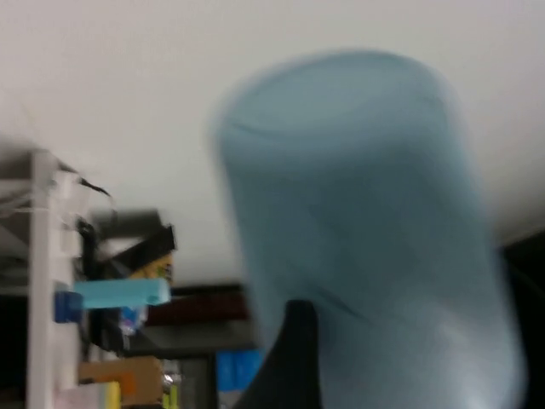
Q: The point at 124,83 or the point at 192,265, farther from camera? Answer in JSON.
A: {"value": "point at 192,265"}
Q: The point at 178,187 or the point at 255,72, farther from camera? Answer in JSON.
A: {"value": "point at 178,187"}
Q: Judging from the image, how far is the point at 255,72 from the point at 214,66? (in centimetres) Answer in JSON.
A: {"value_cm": 4.8}
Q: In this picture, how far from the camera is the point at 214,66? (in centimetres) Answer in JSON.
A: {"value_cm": 58.4}
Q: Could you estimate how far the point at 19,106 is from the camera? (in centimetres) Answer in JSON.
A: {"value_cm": 61.0}
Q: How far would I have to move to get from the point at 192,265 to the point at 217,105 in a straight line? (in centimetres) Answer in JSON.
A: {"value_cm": 62.8}
